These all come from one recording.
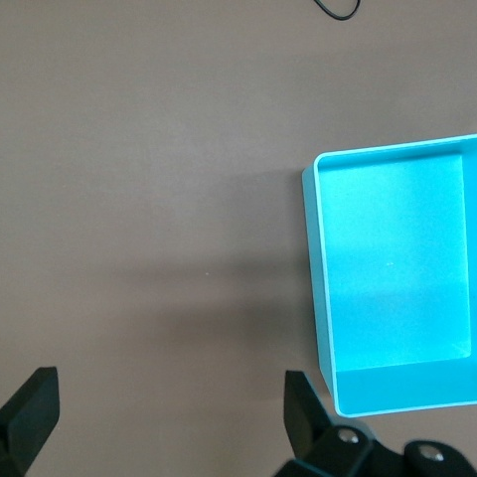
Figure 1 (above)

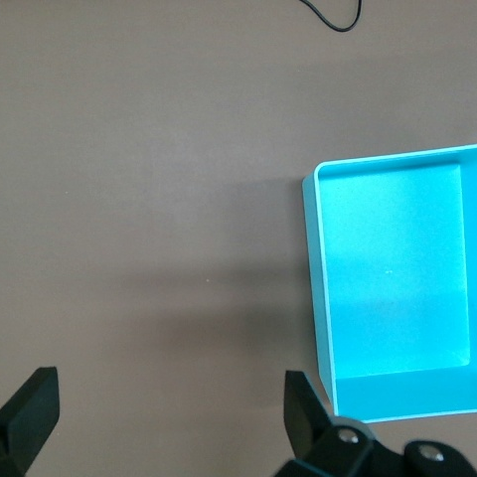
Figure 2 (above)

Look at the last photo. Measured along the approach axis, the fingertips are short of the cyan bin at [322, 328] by 32.0 cm.
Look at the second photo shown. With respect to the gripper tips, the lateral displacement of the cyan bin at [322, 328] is 17.1 cm right.
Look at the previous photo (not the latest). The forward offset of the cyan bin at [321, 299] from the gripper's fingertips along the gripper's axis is 30.7 cm.
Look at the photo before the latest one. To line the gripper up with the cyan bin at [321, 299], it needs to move 16.4 cm right.
